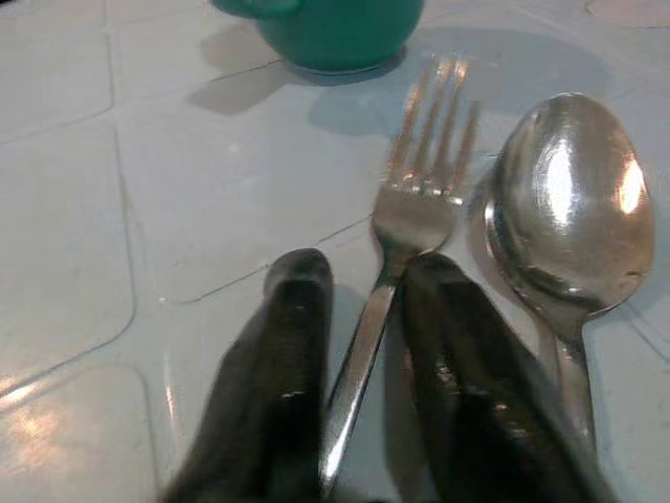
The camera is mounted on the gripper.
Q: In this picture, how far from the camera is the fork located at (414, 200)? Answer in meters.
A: about 0.132 meters
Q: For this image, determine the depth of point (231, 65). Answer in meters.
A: about 0.199 meters
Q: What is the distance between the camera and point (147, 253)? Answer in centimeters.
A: about 12.5 centimeters
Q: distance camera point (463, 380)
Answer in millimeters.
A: about 63 millimeters
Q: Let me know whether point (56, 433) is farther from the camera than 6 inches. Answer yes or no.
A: no
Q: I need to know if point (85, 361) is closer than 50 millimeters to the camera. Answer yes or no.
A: no
